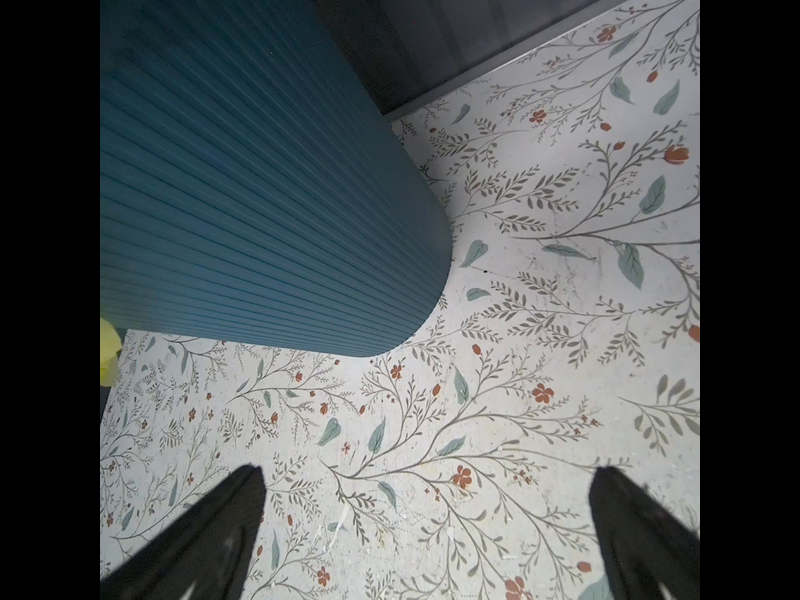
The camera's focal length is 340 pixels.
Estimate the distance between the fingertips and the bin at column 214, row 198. I estimate 13.3 centimeters.
